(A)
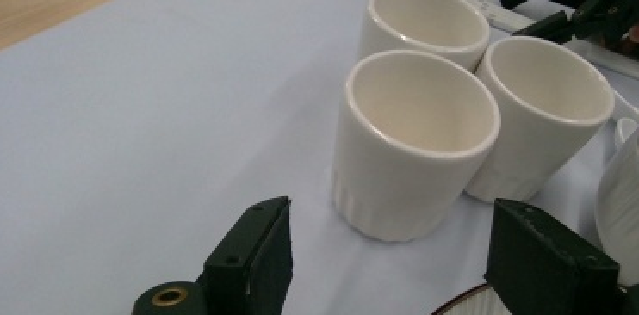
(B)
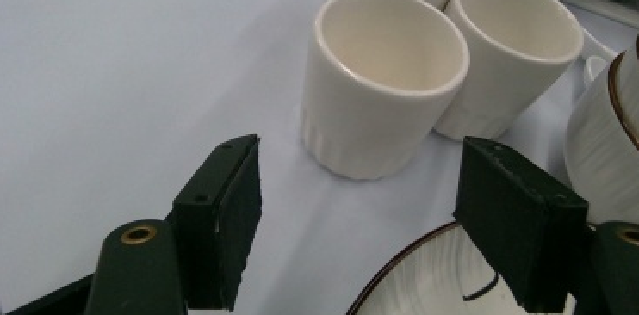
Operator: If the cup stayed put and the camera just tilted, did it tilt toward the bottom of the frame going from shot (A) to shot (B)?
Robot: yes
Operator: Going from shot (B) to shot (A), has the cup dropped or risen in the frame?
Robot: dropped
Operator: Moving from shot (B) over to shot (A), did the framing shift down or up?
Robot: up
